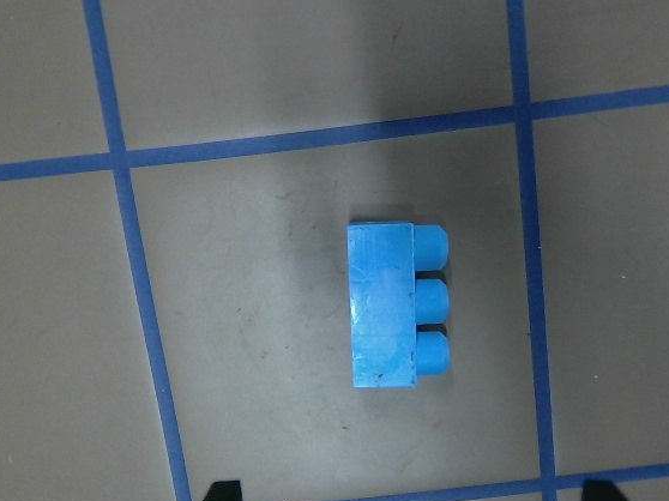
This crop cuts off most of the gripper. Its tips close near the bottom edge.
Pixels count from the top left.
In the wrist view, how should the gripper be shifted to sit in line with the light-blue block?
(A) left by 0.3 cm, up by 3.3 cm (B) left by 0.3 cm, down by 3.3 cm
(A) left by 0.3 cm, up by 3.3 cm
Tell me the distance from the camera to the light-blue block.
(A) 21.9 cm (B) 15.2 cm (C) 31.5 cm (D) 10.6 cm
(C) 31.5 cm
